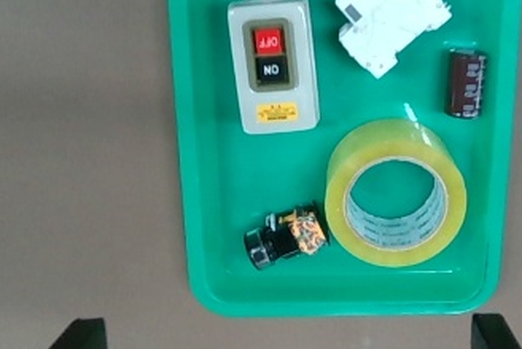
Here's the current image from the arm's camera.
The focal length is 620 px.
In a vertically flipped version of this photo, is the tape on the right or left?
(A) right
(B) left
(A)
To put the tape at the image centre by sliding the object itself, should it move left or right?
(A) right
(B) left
(B)
